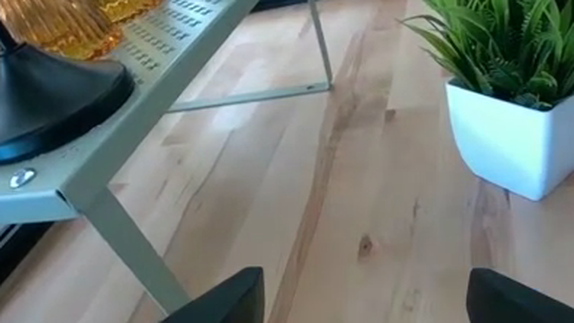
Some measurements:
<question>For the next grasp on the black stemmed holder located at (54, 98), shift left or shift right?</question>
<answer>left</answer>
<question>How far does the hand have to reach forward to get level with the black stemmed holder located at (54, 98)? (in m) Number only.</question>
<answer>0.079</answer>
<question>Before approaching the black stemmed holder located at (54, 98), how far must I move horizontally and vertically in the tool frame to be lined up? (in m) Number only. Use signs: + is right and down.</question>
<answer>(-0.111, -0.034)</answer>
